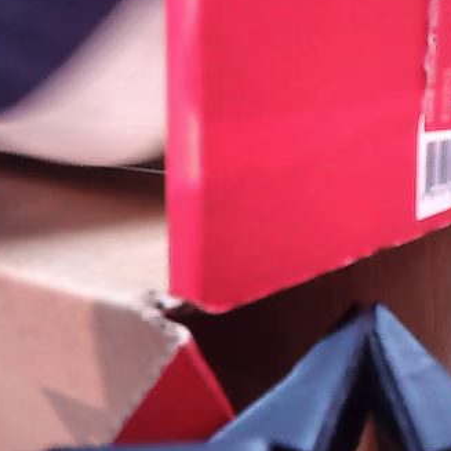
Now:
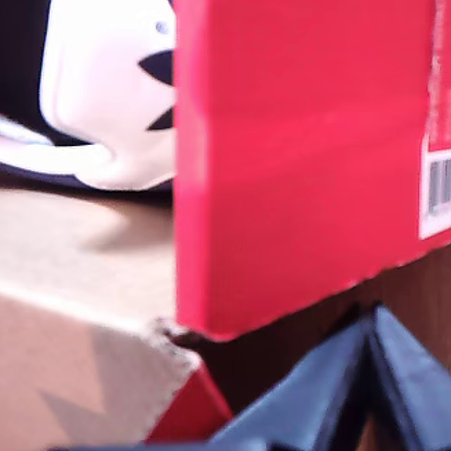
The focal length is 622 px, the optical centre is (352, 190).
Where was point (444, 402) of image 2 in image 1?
on the gripper
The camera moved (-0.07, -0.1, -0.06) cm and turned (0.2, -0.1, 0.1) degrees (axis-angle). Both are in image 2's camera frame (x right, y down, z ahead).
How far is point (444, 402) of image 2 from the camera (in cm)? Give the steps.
In image 1: it moves with the camera, so can't triangulate
Depth ≈ 8.9 cm
